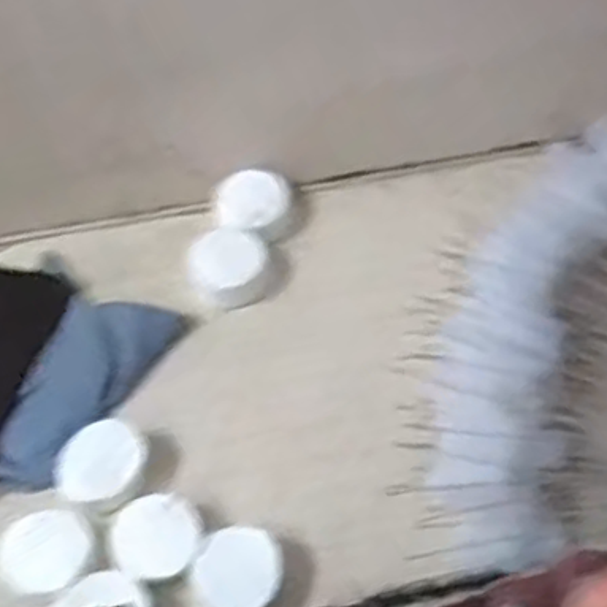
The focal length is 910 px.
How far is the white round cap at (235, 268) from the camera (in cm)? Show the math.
Edges: (186, 267), (274, 268)
Physical size ≈ 5.6 cm
Apparent size = √((274 - 186)² + (268 - 267)²) = 88 px
Depth = focal length × physical size / apparent size = 910 × 5.6 / 88 = 57.9 cm
